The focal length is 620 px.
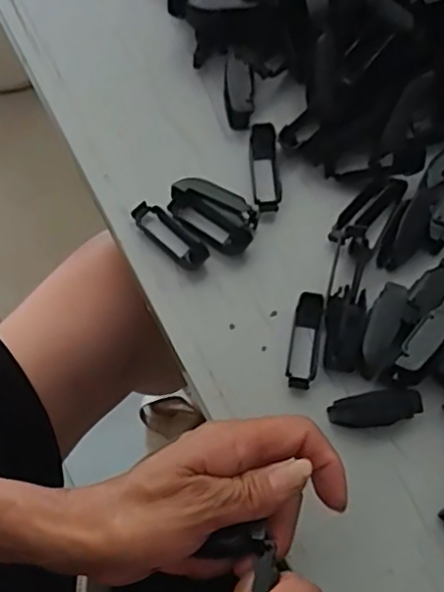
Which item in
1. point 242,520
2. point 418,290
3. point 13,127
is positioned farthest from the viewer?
point 13,127

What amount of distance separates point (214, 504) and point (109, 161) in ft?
0.83

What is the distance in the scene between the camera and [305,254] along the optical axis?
1.327 ft

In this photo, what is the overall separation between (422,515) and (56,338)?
0.950 feet

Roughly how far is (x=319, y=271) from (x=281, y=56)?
0.15 metres

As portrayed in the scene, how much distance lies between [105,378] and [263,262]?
0.16 metres

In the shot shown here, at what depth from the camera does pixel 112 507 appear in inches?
9.72

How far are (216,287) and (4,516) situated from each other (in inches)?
7.78

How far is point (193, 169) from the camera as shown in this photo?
41.2 cm

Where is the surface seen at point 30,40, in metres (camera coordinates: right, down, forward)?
(-0.131, -0.164, 0.463)

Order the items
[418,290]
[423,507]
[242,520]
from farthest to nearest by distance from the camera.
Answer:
1. [418,290]
2. [423,507]
3. [242,520]

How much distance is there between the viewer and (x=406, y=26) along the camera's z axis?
408 millimetres

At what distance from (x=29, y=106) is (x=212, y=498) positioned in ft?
3.40

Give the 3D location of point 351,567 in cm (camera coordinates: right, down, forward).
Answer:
(7.3, 15.1, 33.2)

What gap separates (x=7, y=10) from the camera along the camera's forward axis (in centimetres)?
47.6

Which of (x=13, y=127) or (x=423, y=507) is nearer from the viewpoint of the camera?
(x=423, y=507)

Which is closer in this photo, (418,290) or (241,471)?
(241,471)

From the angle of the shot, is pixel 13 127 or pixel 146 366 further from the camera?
pixel 13 127

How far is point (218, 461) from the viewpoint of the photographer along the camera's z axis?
26.1 centimetres

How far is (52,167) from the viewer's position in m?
1.11

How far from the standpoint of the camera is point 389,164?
429 mm

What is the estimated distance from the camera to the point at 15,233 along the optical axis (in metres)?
1.11

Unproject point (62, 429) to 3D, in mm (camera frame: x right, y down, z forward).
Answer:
(-125, 105, 470)
